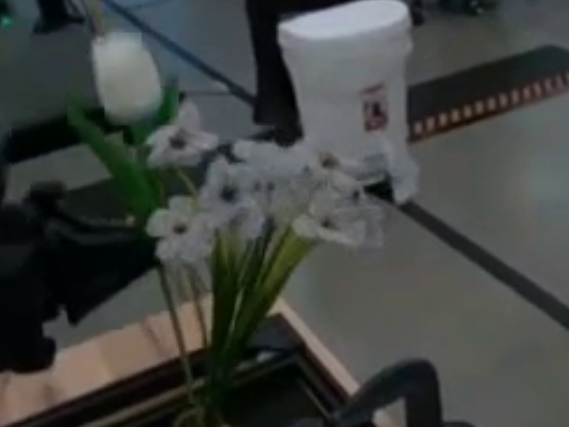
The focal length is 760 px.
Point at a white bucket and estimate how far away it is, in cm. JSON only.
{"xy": [347, 42], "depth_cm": 253.3}
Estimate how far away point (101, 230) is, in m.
0.445
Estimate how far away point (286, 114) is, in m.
3.529
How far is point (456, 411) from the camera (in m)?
1.880
